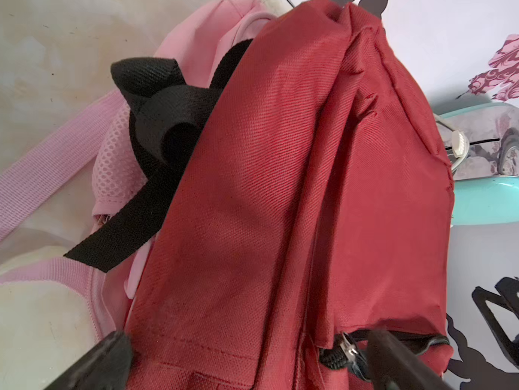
If every pixel's x is replaced by image width minus x, does the pink webbing strap at (1, 196) then sit to the right or left of the black strap at (151, 84)?
right
To tow the black strap at (151, 84) over to the pink webbing strap at (1, 196), which way should the robot drag it, left or right?
left
If the image is covered over from the bottom upward, is the pink webbing strap at (1, 196) hidden before the black strap at (151, 84)?
yes
